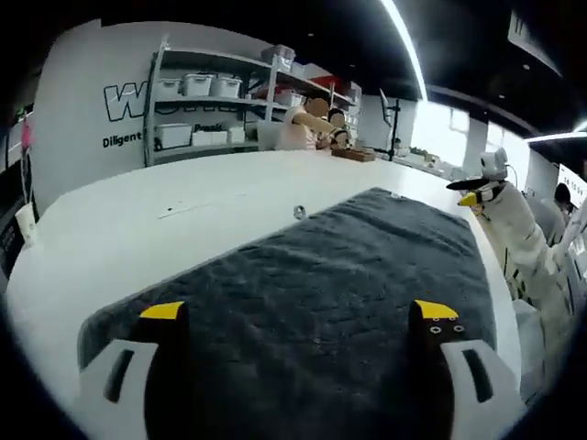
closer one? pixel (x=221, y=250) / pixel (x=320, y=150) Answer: pixel (x=221, y=250)
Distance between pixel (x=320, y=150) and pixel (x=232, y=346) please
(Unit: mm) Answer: approx. 1601 millimetres
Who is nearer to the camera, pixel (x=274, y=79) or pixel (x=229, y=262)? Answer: pixel (x=229, y=262)
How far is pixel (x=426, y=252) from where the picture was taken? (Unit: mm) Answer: approx. 254 millimetres
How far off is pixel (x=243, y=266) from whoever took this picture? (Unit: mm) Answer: approx. 200 millimetres
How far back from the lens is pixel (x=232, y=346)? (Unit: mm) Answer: approx. 115 millimetres
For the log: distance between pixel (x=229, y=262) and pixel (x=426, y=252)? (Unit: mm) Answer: approx. 285 millimetres
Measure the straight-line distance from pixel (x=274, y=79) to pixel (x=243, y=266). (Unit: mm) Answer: approx. 2743 millimetres
